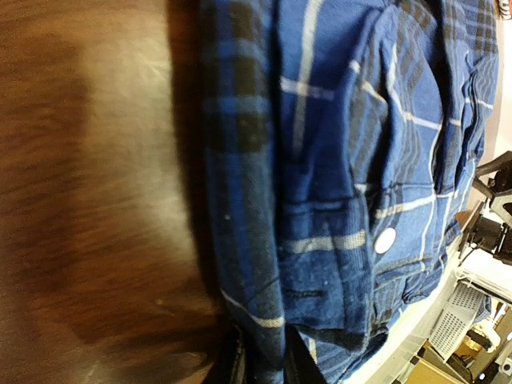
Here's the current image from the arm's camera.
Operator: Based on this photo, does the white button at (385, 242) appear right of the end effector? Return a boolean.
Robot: true
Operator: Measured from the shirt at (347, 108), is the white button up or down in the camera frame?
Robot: down
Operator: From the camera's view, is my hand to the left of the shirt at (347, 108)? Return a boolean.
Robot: true
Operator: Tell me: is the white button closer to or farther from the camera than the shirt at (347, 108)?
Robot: farther
